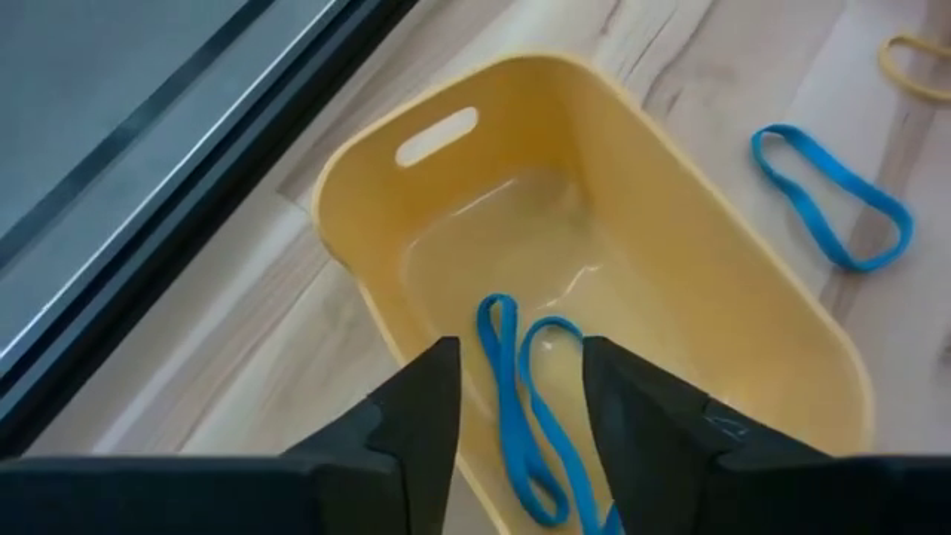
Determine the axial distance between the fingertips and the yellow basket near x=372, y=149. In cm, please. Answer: 6.4 centimeters
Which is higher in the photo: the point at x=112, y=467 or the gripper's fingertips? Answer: the gripper's fingertips
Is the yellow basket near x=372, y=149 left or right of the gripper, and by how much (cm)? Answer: 4.5 centimeters to the left
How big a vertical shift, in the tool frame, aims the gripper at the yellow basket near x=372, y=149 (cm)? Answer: 3.9 centimeters up
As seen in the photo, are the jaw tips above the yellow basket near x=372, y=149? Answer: no
